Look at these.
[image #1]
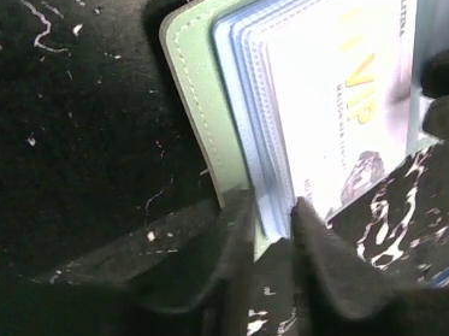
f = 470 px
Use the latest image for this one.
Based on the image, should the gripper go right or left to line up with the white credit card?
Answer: right
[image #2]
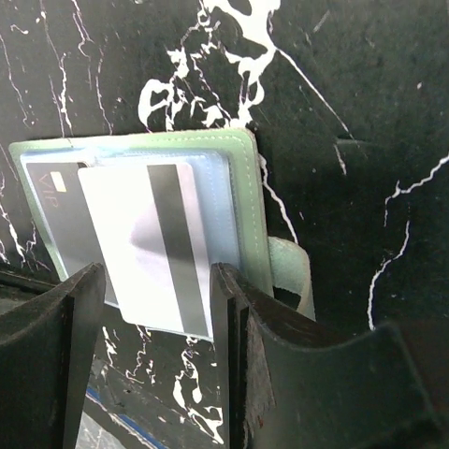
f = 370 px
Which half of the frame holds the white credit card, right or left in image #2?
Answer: left
